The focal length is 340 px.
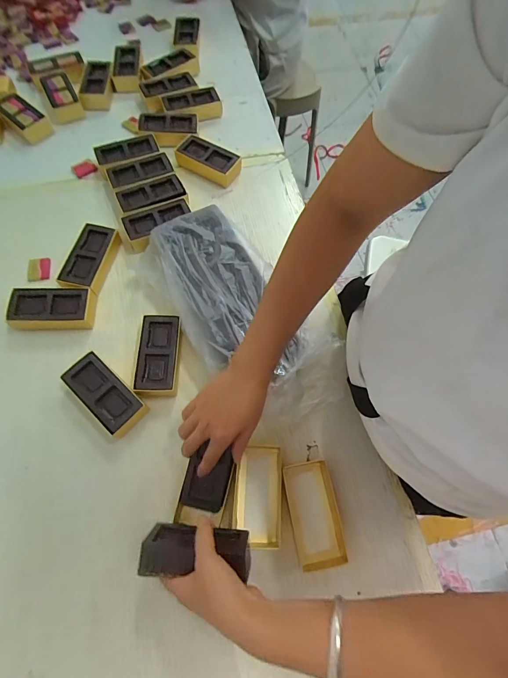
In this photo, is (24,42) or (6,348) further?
(24,42)

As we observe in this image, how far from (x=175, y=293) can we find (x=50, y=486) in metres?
0.295

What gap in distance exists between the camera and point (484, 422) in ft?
0.766

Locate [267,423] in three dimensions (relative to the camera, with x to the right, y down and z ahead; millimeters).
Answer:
(19, 117, 473)

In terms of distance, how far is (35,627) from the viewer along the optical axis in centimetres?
38.8

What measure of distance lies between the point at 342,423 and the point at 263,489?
0.141 m

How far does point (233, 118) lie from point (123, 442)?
0.672 metres

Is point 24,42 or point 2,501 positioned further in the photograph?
point 24,42

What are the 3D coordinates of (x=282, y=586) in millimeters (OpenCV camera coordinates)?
(34, 297, 409)

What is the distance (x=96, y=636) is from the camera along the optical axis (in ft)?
1.272

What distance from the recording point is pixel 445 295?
0.772ft

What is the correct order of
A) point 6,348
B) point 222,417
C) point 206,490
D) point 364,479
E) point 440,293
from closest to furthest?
point 440,293 → point 222,417 → point 206,490 → point 364,479 → point 6,348

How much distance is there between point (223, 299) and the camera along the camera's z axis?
469mm

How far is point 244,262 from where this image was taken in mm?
500

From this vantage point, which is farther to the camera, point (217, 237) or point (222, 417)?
point (217, 237)

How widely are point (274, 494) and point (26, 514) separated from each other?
1.021ft

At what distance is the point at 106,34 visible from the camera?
821 mm

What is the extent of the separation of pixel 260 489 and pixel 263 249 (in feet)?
1.233

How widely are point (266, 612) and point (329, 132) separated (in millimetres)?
1998

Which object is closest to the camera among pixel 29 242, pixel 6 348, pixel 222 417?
pixel 222 417

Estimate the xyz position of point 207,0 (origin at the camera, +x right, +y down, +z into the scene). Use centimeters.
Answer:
(-11.6, -84.9, 85.5)

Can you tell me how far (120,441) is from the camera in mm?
464

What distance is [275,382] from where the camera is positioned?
0.420 m
